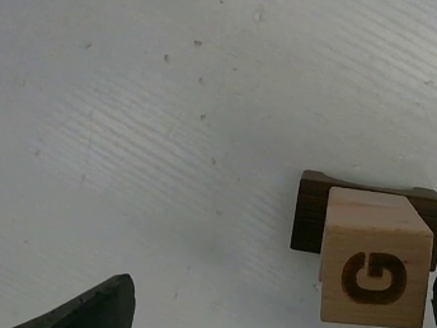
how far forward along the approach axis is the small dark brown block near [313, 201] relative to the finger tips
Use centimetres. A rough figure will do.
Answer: 5
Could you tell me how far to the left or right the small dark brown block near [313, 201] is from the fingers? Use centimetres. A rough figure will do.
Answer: right by 1
